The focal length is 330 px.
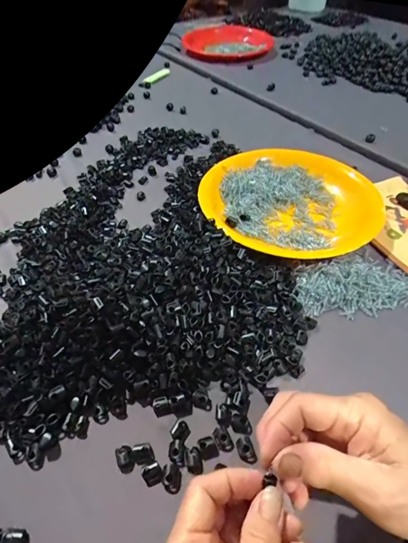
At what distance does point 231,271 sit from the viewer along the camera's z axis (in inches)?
14.72

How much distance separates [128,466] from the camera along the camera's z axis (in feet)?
0.882

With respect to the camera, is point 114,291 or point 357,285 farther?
point 357,285

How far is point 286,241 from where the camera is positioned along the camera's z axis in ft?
1.428

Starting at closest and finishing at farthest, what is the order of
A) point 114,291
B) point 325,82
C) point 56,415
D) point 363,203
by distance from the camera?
point 56,415, point 114,291, point 363,203, point 325,82

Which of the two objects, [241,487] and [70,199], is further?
[70,199]

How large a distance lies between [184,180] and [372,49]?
655 mm

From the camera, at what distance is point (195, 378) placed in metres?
0.312

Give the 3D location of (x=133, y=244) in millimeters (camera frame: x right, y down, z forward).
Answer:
(-82, -31, 388)

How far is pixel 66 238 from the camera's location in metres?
0.420

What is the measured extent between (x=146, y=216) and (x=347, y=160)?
407 mm

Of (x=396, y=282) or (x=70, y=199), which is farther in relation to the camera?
(x=70, y=199)

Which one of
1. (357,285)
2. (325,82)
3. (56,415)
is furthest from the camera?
(325,82)

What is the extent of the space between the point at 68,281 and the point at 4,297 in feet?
0.299

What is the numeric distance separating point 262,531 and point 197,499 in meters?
0.038

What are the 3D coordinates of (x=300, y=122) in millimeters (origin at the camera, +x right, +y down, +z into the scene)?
(192, -297, 661)

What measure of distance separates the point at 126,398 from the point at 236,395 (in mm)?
101

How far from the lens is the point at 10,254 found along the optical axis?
429 mm

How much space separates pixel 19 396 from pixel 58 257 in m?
0.160

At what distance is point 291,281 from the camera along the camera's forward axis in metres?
0.389

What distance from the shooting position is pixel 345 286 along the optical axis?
37.7 cm

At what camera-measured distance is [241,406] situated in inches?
11.62

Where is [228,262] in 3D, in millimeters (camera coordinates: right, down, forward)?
(28, -11, 382)
